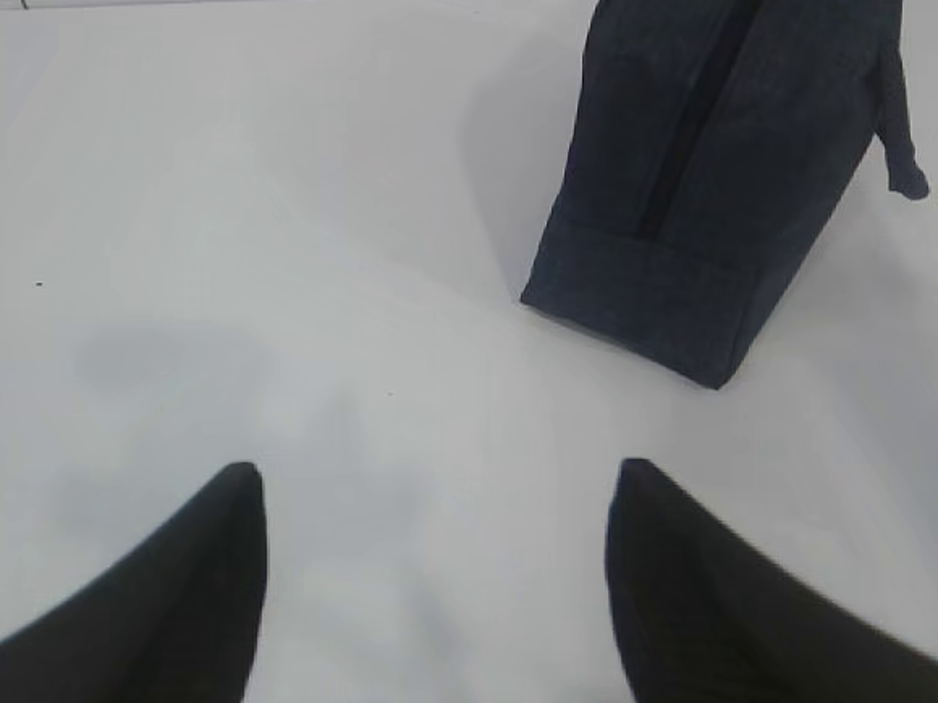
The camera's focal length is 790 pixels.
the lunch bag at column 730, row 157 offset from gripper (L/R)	0.125 meters right.
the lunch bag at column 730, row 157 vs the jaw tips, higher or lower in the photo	Higher.
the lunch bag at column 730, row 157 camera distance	0.332 meters.
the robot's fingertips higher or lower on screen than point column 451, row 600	Higher.
